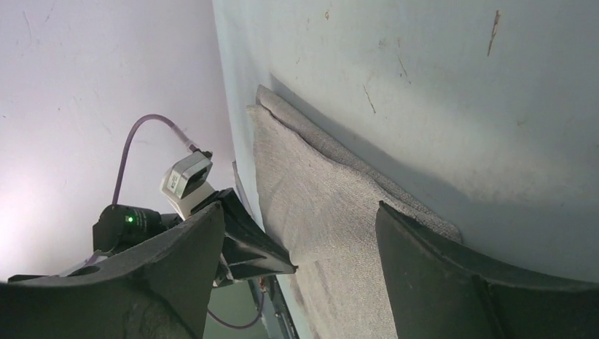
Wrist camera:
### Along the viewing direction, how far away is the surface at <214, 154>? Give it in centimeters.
~87.1 centimeters.

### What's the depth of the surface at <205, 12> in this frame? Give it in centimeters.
~67.4 centimeters.

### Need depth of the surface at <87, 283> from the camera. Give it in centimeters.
~5.6 centimeters.

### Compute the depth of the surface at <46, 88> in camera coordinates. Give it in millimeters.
~651 millimeters.

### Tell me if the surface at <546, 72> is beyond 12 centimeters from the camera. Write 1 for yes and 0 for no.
0

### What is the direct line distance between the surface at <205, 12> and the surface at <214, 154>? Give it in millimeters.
~357 millimeters.

